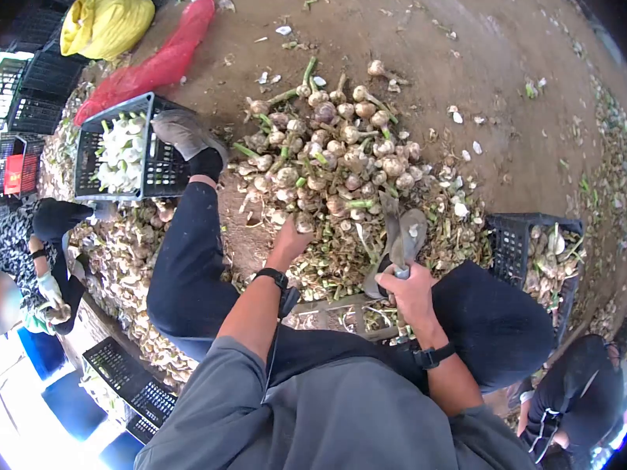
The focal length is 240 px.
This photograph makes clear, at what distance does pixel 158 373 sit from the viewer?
86.2 centimetres

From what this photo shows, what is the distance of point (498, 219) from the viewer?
56.0 cm

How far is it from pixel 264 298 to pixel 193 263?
16.8cm

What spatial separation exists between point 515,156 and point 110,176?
1.42 meters

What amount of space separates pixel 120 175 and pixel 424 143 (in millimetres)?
943

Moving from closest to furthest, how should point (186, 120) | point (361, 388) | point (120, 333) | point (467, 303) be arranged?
point (361, 388) < point (467, 303) < point (186, 120) < point (120, 333)

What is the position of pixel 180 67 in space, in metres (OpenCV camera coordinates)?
(-0.498, -0.653, 0.653)

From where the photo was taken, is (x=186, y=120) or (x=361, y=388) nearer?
(x=361, y=388)

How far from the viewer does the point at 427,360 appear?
0.32 m

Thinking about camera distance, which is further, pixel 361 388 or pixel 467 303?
pixel 467 303

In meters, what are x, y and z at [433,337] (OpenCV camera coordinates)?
(0.190, 0.160, 0.322)

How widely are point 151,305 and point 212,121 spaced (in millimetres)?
609

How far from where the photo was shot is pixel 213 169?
0.59 metres

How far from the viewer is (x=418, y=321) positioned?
1.111ft

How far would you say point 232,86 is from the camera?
657 millimetres

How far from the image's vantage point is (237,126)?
2.259 feet

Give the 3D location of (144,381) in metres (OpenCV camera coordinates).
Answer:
(-0.815, 0.698, 0.787)

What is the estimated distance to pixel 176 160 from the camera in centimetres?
63.2

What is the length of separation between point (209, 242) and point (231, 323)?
0.717 ft

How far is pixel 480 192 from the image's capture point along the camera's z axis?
629mm

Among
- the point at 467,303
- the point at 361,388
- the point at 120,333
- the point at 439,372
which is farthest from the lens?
the point at 120,333

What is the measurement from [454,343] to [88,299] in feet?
5.38

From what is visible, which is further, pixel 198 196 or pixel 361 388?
pixel 198 196
